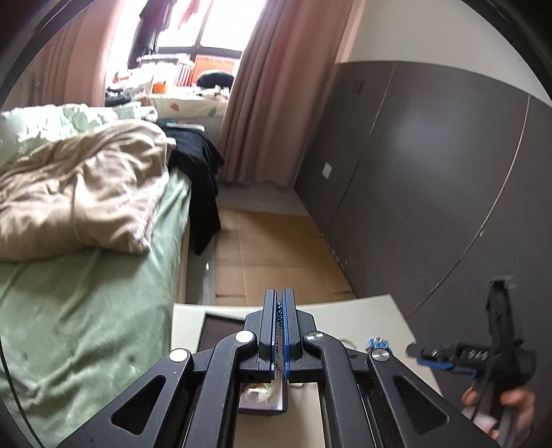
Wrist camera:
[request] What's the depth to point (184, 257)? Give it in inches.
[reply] I'd say 26.9 inches.
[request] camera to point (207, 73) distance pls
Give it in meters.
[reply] That's 1.256 meters.
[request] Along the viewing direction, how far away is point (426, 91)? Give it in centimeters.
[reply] Roughly 57.1 centimeters from the viewpoint.
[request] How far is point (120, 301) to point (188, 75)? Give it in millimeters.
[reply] It comes to 2302 millimeters.
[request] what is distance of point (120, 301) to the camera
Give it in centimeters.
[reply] 25.8 centimeters from the camera.
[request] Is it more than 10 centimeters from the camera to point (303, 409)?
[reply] yes
